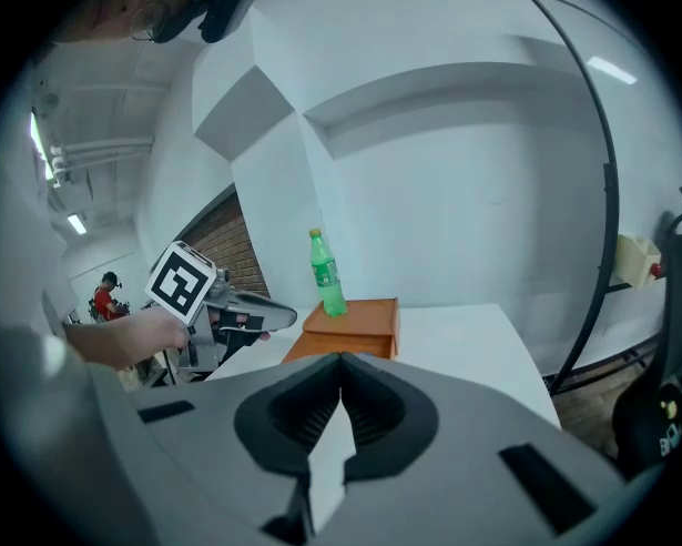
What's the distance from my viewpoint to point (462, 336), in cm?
33.7 centimetres

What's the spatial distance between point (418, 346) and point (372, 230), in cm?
46.2 centimetres

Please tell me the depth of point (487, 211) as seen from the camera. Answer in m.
0.456 metres

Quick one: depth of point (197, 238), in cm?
125.8 centimetres

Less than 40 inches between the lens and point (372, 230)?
yep

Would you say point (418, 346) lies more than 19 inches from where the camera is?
nope

